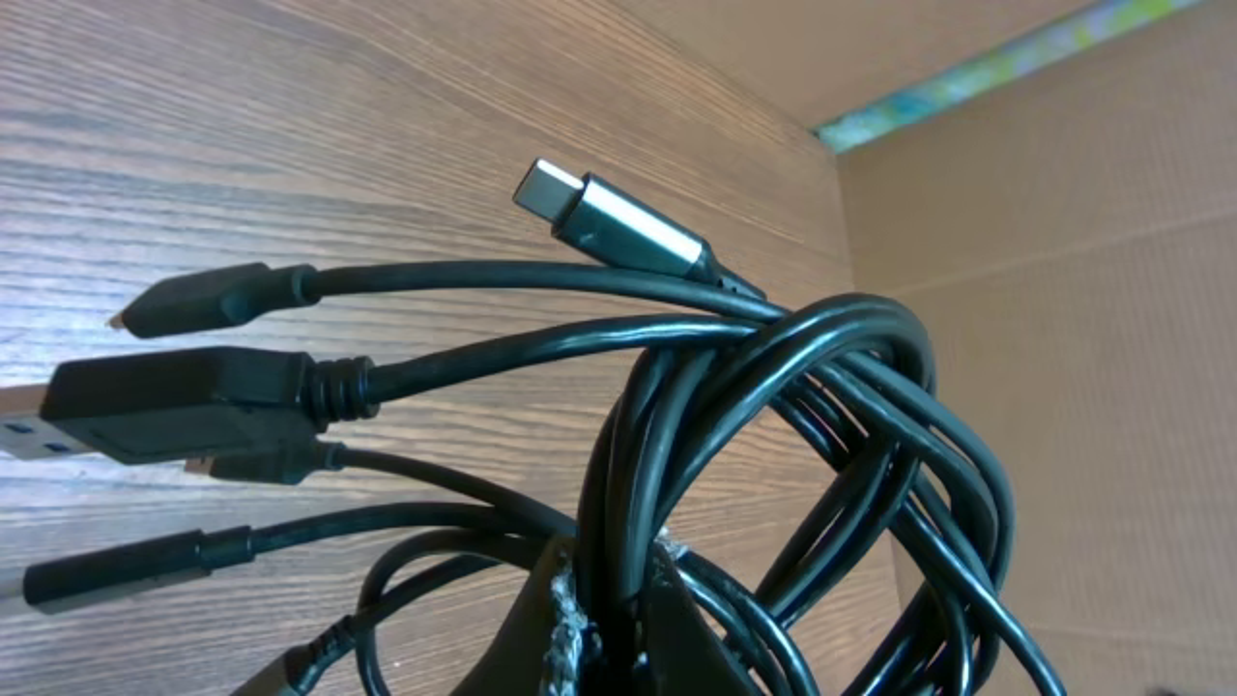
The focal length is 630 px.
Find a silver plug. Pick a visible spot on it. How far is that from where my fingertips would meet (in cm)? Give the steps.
Where the fingertips would meet: pixel (614, 571), depth ~ 9.5 cm
Silver plug: pixel (609, 213), depth ~ 9.9 cm
Ahead = object depth - fingertip depth = 9.9 - 9.5 = 0.4 cm
Right of the fingertips ~ -0.1 cm
Down from the fingertips ~ -5.5 cm
Total distance = sqrt(ahead**2 + right**2 + down**2) = sqrt(0.4**2 + (-0.1)**2 + (-5.5)**2) = 5.5 cm
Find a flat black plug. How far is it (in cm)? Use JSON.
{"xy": [165, 397], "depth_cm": 9.6}
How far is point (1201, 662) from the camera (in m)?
0.555
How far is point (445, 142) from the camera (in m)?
0.414
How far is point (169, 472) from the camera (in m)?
0.277
